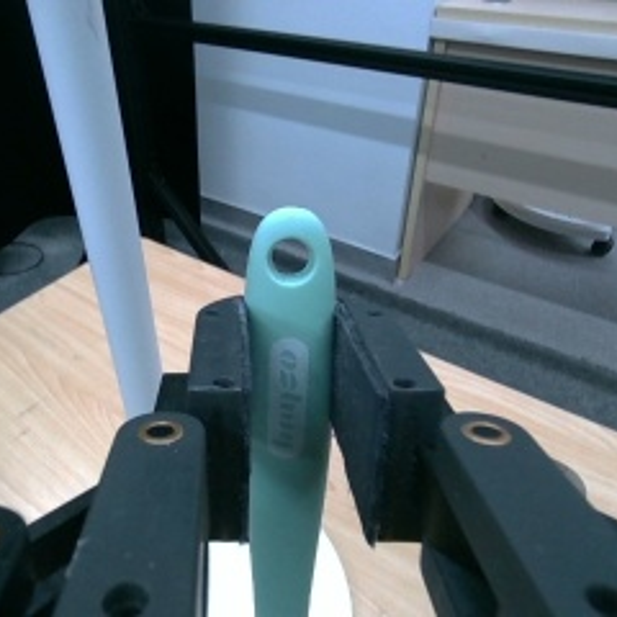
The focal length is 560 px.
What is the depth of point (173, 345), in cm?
57.2
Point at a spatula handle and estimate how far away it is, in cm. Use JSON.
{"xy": [289, 386], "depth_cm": 10.8}
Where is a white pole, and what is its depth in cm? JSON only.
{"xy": [98, 194], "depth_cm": 17.2}
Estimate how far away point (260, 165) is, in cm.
173.8
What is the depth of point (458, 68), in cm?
96.5
